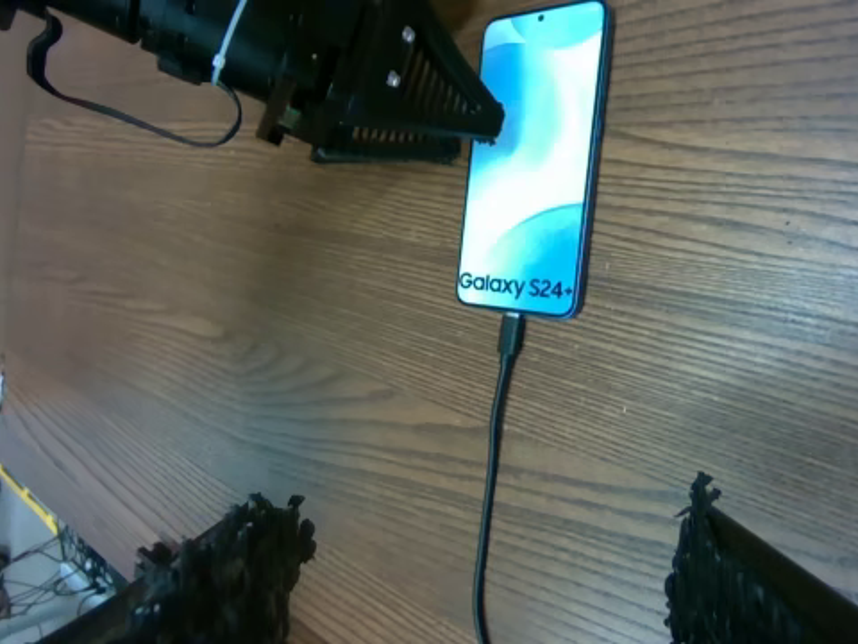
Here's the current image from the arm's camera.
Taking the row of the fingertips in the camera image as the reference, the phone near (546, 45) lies above it.
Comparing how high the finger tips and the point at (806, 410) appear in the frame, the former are lower.
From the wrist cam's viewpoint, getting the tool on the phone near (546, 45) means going up.
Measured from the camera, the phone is 30 cm away.
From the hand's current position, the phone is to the right.
